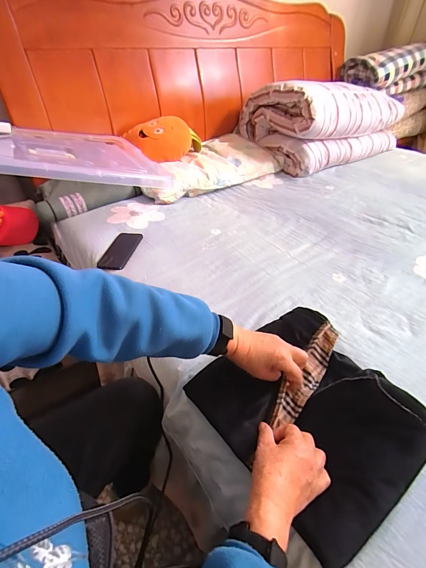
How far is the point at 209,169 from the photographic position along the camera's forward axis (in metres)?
1.22

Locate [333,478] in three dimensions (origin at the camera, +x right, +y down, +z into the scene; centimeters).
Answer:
(15.5, 24.9, 38.6)

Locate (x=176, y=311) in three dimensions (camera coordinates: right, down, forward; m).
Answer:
(-0.048, 0.036, 0.400)

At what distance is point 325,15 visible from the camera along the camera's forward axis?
168.9 centimetres

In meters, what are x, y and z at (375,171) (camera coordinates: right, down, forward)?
(0.742, -0.511, 1.374)

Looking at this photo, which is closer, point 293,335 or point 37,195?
point 293,335

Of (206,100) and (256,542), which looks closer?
(256,542)

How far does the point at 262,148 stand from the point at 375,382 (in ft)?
4.26

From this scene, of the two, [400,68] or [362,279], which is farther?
[400,68]

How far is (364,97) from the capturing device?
1.35 metres

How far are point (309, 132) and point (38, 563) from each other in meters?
1.44

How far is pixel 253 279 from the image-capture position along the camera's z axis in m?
0.77

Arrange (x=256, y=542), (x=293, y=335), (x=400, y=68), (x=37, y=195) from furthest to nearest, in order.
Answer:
1. (x=400, y=68)
2. (x=37, y=195)
3. (x=293, y=335)
4. (x=256, y=542)

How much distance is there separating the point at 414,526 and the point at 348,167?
140.9 centimetres

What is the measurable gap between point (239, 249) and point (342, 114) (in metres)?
0.88

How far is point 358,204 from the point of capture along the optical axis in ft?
3.62

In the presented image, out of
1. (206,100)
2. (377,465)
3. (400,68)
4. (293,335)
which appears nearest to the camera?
(377,465)

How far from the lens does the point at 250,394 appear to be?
474 millimetres

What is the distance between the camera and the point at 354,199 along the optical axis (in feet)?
3.71

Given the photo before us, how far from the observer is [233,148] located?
4.574 ft

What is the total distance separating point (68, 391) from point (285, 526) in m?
0.72

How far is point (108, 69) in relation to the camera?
1.17 metres

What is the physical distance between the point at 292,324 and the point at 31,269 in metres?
0.42
